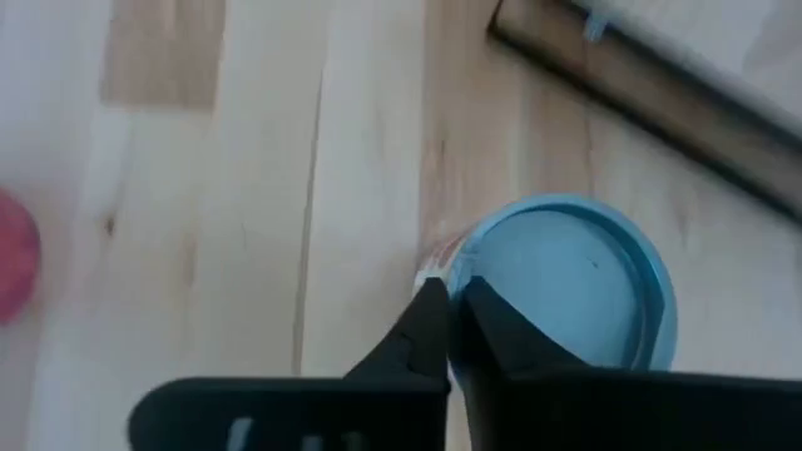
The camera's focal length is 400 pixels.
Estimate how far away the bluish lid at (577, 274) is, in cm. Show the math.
Actual size ≈ 5.8 cm
Endpoints: (480, 224), (675, 325)
Size in the image = √((675 - 480)² + (325 - 224)²) = 220 px
Distance = focal length · actual size / size in the image = 400 · 5.8 / 220 = 10.5 cm
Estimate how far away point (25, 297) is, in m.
0.145
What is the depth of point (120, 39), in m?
0.169
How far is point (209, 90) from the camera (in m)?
0.169
